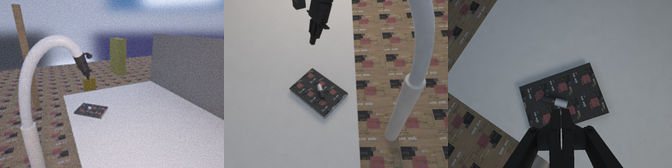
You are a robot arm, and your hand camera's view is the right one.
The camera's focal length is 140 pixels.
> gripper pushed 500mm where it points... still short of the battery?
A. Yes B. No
B
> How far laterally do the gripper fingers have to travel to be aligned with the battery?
Left: 13mm
